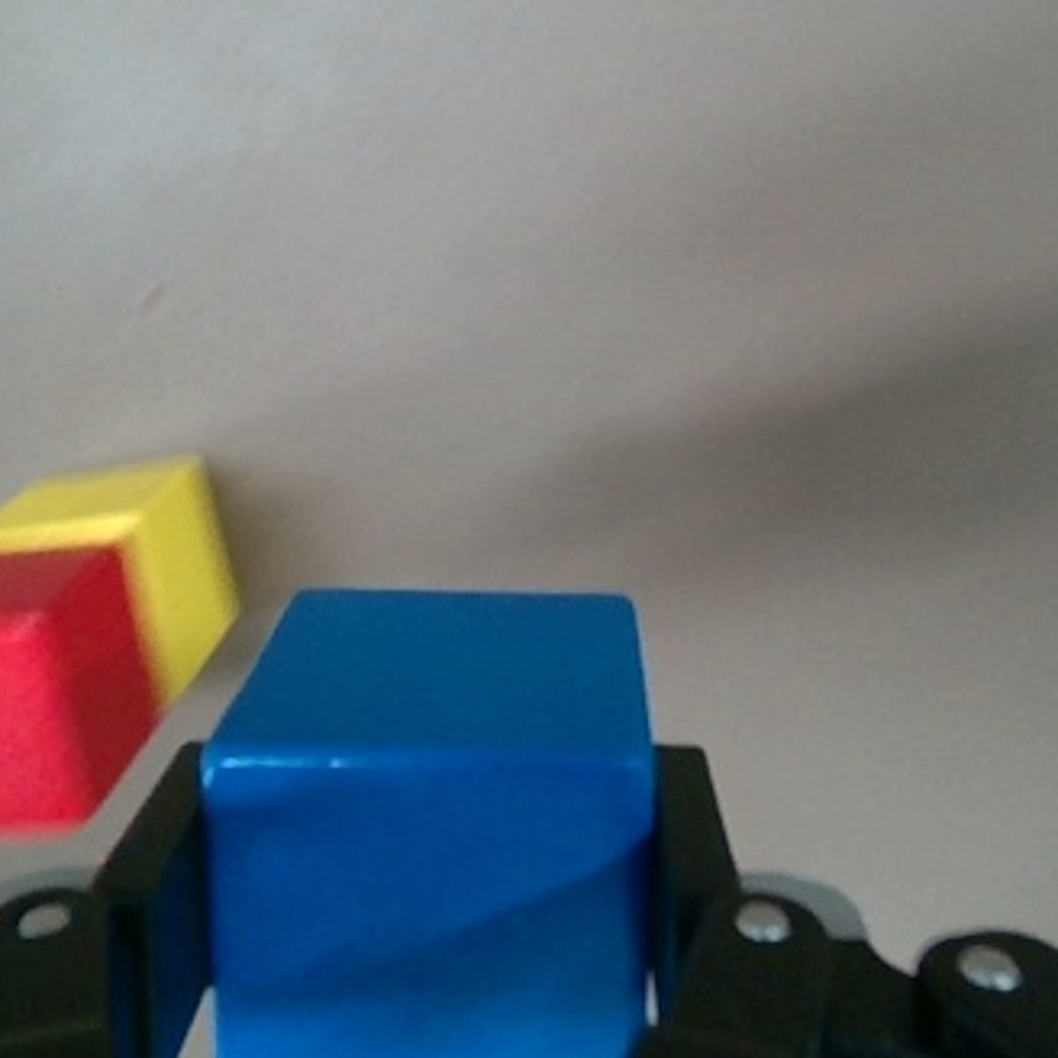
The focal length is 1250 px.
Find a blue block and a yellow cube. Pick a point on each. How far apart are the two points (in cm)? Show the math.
Blue block: pixel (427, 775), depth ≈ 14.1 cm
Yellow cube: pixel (146, 511), depth ≈ 30.9 cm
Gap in the image plane ≈ 8.4 cm
Depth gap = 30.9 − 14.1 = 16.8 cm
Straight-line distance = √(gap in the image plane² + depth gap²) = √(8.4² + 16.8²) = 18.8 cm
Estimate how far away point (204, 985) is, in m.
0.140
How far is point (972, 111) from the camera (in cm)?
30.9
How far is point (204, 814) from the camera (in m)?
0.140
